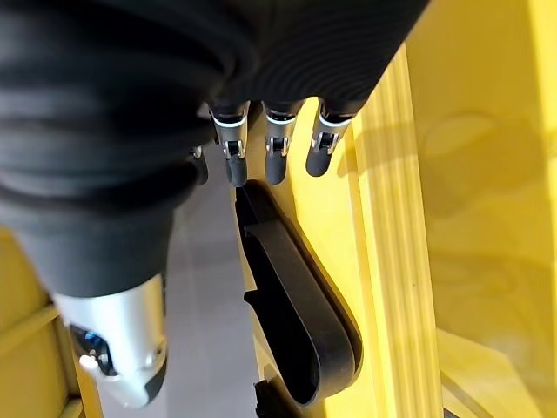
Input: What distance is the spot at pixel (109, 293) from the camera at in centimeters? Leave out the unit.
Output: 6.5
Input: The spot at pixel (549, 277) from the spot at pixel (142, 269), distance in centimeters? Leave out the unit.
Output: 46.9
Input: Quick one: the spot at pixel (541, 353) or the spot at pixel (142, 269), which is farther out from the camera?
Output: spot at pixel (541, 353)
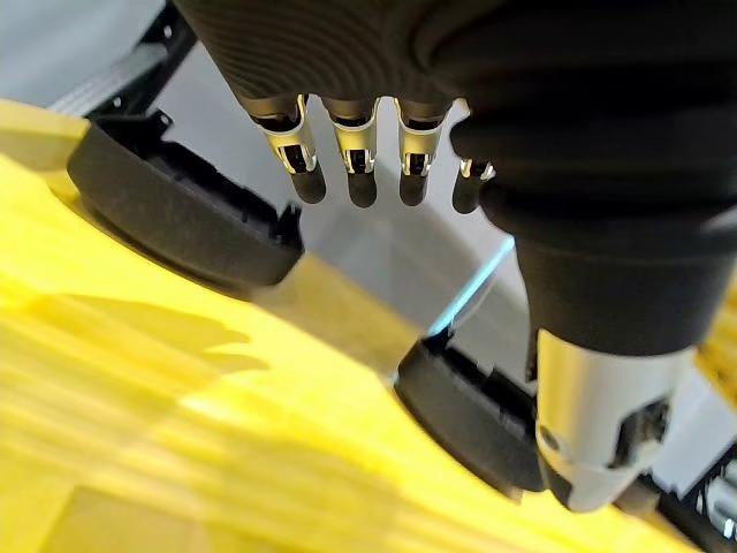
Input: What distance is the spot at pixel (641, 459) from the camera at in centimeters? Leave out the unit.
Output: 7.2
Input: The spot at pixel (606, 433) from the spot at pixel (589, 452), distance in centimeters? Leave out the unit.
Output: 0.6
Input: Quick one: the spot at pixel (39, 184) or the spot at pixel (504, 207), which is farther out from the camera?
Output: spot at pixel (39, 184)
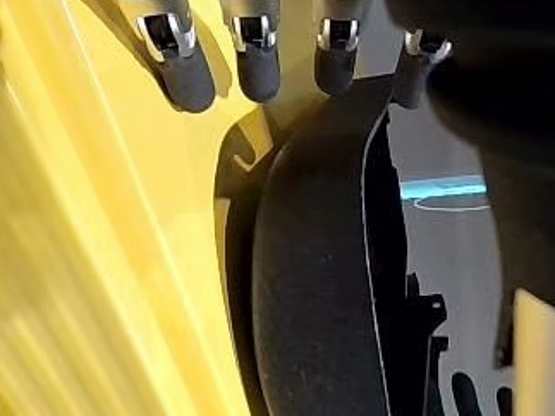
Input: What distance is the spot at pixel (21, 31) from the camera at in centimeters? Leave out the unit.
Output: 11.4
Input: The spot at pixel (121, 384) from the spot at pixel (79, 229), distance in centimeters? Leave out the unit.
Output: 5.2
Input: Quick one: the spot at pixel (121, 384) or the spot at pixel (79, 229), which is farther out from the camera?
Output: spot at pixel (121, 384)
